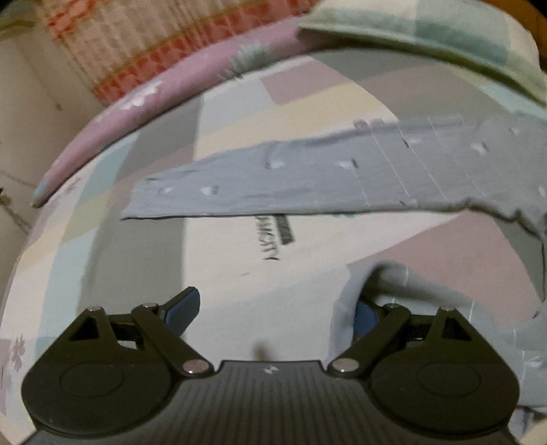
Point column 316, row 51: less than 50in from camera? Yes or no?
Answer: yes
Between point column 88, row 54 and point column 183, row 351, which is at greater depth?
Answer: Point column 88, row 54, it's more distant.
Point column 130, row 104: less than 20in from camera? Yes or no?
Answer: no
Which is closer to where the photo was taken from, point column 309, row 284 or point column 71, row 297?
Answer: Pretty sure it's point column 309, row 284.
